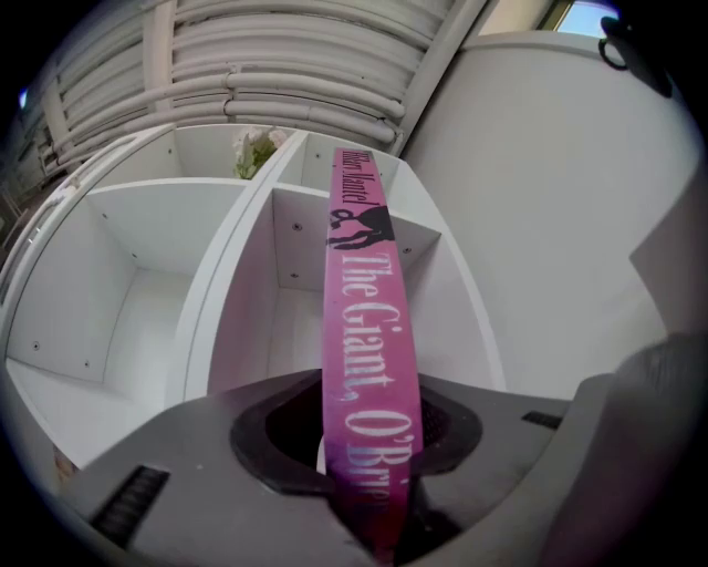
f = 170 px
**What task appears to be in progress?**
A gripper appears to be handling a book in front of a white shelving unit, possibly to shelve it or remove it.

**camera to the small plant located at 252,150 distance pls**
11.0 inches

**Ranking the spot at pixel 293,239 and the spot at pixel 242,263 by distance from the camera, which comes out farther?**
the spot at pixel 293,239

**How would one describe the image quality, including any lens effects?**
Well lit, with strong fisheye distortion and dark corners.

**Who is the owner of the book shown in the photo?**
The owner of the book cannot be determined from the photo.

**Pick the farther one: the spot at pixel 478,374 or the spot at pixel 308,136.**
the spot at pixel 308,136

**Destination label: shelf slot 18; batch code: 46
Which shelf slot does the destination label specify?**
The destination label specifies shelf slot 18.

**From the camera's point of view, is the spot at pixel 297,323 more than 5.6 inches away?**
yes

